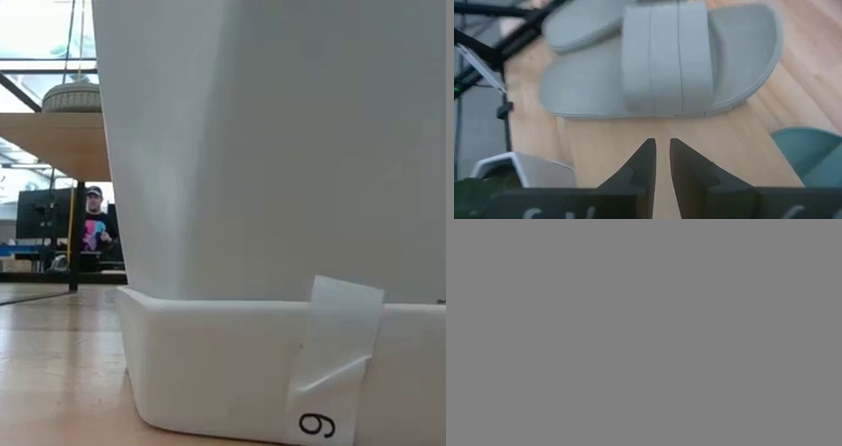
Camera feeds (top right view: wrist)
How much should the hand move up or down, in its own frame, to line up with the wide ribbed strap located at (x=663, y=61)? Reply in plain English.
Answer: Should be 4 cm up.
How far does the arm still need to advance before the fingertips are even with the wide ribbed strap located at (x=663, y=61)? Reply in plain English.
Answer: 6 cm forward.
